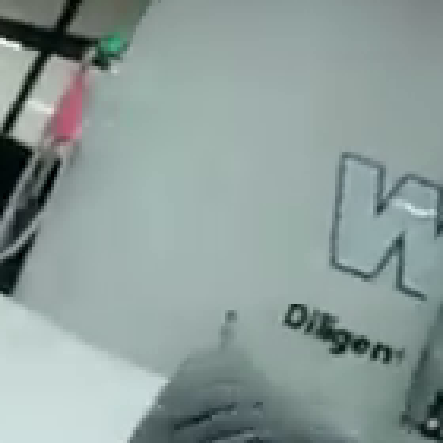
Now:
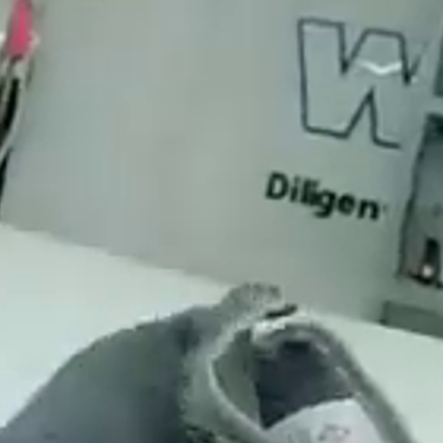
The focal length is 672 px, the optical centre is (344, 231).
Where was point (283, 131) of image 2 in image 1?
[309, 262]
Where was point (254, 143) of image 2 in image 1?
[279, 270]
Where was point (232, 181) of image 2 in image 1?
[251, 304]
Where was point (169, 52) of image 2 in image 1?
[211, 163]
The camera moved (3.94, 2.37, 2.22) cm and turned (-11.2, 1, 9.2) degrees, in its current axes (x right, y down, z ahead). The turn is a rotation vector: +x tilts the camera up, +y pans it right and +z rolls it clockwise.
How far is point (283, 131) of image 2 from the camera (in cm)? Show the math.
Match in image 1: (309, 262)
Lens distortion: small
Corrected for the turn = (309, 262) rotated by (11.2, -1, -9.2) degrees = (292, 137)
Parallax in x = 292 - 283 = 9 px, too small to triangulate
Depth by eye ~ 263.7 cm
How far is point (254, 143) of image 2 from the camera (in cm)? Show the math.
Match in image 1: (279, 270)
Lens distortion: small
Corrected for the turn = (279, 270) rotated by (11.2, -1, -9.2) degrees = (263, 150)
Parallax in x = 263 - 254 = 9 px, too small to triangulate
Depth by eye ~ 264.9 cm
